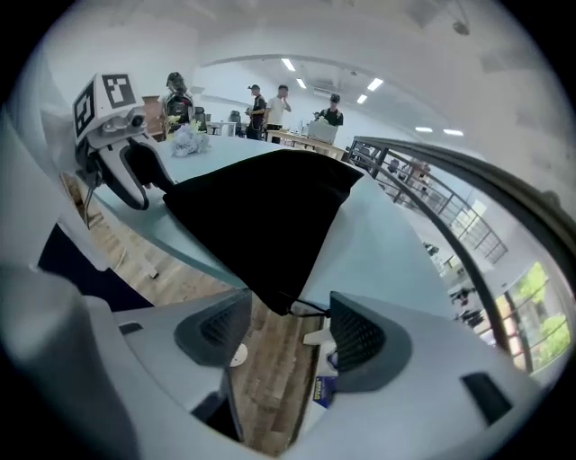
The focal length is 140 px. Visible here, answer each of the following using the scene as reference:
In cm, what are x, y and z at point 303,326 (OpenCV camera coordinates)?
(8.5, 57.6, 68.0)

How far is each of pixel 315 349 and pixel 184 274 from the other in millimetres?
925

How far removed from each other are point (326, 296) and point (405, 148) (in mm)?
868

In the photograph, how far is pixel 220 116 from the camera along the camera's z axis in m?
3.209

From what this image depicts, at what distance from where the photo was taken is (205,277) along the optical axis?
0.784m

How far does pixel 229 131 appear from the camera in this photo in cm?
376.0

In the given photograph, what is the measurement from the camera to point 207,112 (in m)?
2.723

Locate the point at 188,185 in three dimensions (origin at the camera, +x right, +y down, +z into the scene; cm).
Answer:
(-16.7, -6.9, 19.2)

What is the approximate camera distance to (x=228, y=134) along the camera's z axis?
3.787 m

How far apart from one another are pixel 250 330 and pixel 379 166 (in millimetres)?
1345

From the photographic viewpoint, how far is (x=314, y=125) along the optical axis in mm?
1659

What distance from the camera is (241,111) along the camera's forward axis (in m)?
3.856

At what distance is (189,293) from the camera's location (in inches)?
26.57
